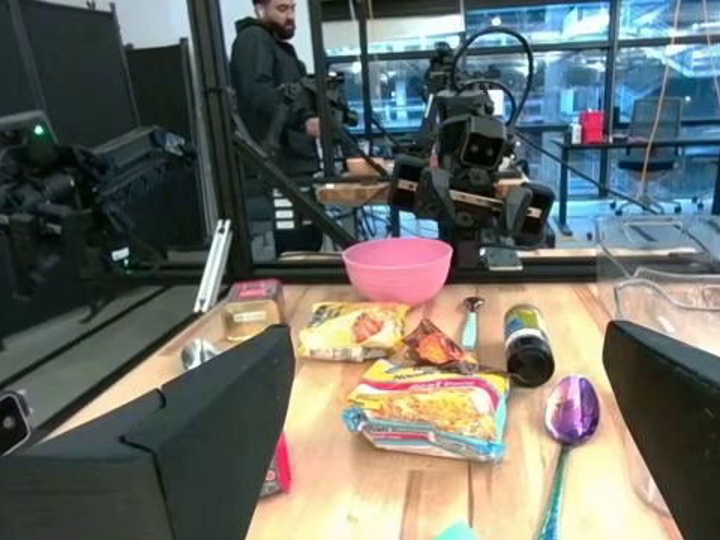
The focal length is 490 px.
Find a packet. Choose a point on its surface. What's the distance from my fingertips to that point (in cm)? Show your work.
Where the fingertips would meet: at (464, 349), depth ~ 10.9 cm
Packet: at (353, 332), depth ~ 51.8 cm
Forward = object depth - fingertip depth = 51.8 - 10.9 = 40.9 cm
Right of the fingertips ~ -7.7 cm
Down from the fingertips ~ 5.1 cm
Distance = sqrt(forward**2 + right**2 + down**2) = sqrt(40.9**2 + (-7.7)**2 + 5.1**2) = 41.9 cm
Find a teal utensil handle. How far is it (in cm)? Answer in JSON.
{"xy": [560, 467], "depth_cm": 35.6}
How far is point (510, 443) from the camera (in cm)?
38.7
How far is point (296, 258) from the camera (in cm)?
86.7
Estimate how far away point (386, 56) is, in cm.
446.0
